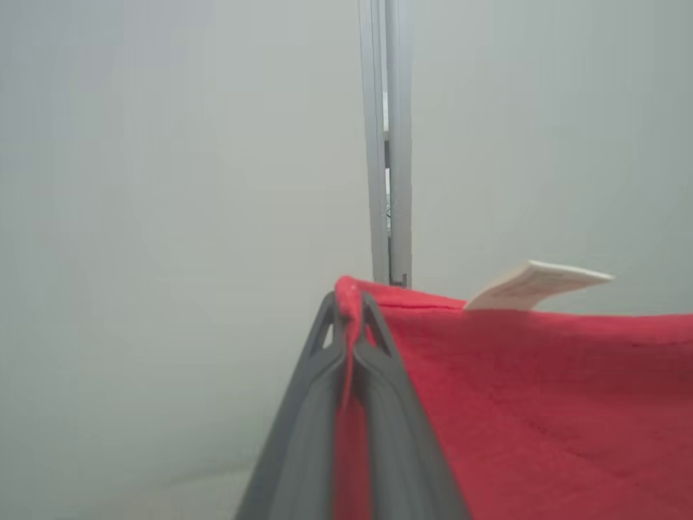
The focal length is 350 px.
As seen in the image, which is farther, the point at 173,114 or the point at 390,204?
the point at 390,204

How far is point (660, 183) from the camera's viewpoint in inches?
28.02

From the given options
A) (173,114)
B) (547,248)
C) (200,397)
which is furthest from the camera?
(547,248)

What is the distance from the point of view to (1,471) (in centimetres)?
60.0

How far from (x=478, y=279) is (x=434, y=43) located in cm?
42.1

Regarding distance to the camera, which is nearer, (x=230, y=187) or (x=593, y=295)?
(x=230, y=187)

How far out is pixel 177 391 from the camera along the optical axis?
2.059 ft

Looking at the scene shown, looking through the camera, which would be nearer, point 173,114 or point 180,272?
point 173,114

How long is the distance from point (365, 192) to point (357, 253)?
10.6cm

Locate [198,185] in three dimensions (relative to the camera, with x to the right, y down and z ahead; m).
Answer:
(-0.229, -0.116, 0.558)

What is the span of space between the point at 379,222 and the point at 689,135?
0.68m

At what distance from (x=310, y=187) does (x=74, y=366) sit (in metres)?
0.50

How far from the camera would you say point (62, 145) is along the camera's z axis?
1.668ft

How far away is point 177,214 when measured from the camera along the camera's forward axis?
56.2cm

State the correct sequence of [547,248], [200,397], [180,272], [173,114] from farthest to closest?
[547,248] > [200,397] > [180,272] > [173,114]

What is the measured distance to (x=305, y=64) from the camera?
1.781 feet

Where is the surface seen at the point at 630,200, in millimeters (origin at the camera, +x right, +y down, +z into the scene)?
(588, -124, 709)

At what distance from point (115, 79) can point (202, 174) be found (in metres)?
0.17

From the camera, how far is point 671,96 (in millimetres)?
662

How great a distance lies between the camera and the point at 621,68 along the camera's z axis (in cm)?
63.1

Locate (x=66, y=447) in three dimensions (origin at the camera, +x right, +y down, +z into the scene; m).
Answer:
(-0.507, 0.338, 0.613)

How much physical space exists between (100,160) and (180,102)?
5.70 inches

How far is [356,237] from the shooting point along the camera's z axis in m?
0.63
